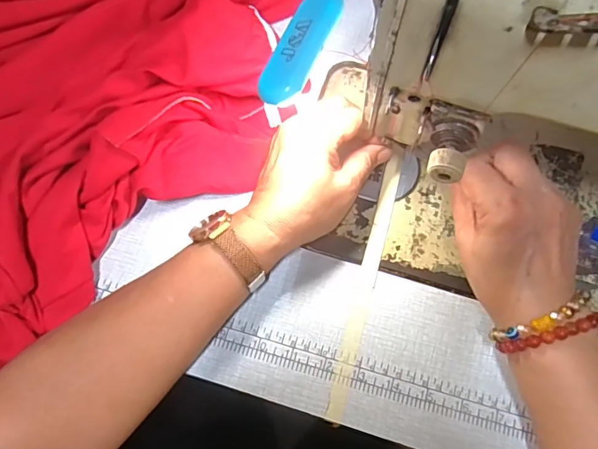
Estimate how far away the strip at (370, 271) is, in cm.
36.0
